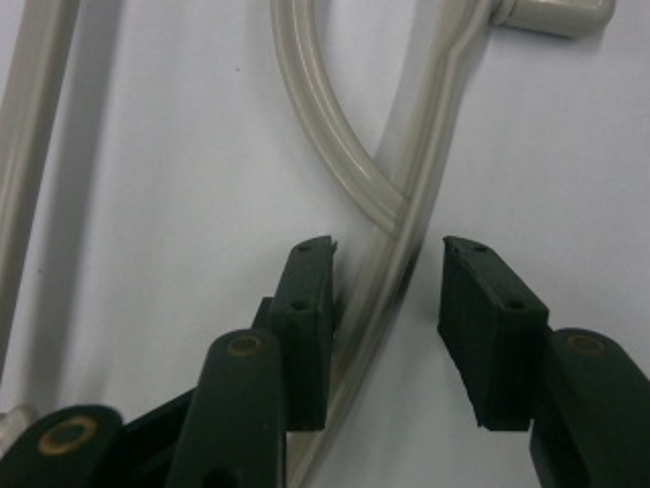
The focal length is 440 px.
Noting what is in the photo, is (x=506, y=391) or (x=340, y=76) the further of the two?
(x=340, y=76)

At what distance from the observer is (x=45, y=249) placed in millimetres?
118

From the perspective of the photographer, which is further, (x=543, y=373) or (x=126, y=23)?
(x=126, y=23)

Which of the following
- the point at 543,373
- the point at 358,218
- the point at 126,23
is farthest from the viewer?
the point at 126,23

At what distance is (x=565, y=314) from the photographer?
106mm

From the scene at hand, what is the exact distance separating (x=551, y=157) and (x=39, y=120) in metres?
0.129

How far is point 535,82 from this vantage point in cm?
11.0

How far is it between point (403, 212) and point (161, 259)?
0.208 ft

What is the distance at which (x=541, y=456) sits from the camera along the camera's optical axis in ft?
0.215

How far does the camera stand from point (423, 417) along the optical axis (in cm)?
11.0

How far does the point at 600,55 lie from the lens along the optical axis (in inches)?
4.30

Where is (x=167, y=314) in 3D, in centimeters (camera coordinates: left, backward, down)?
(4.0, -11.5, 1.8)

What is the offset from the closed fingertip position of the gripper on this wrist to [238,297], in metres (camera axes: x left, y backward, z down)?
(0.039, -0.002, 0.006)

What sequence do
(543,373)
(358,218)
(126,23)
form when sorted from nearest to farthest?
1. (543,373)
2. (358,218)
3. (126,23)

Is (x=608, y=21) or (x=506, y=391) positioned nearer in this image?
(x=506, y=391)

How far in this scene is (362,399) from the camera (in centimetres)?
9.6

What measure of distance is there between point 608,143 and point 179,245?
0.371 feet

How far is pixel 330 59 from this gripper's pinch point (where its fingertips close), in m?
0.058

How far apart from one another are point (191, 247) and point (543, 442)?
8.9cm

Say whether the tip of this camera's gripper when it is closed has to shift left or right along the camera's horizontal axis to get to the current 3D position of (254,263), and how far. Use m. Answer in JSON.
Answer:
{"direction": "left", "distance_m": 0.035}

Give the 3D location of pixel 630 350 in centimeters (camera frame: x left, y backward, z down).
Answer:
(-7.8, -10.7, 2.7)

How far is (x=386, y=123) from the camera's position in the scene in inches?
4.45

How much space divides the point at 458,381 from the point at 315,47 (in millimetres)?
81

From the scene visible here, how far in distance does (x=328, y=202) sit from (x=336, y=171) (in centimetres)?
1.3

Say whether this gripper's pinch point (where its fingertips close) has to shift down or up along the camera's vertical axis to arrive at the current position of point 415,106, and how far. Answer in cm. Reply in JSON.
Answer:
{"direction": "up", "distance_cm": 4.3}

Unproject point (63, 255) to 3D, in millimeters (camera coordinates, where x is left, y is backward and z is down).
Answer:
(67, -117, 3)

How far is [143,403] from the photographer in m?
0.114
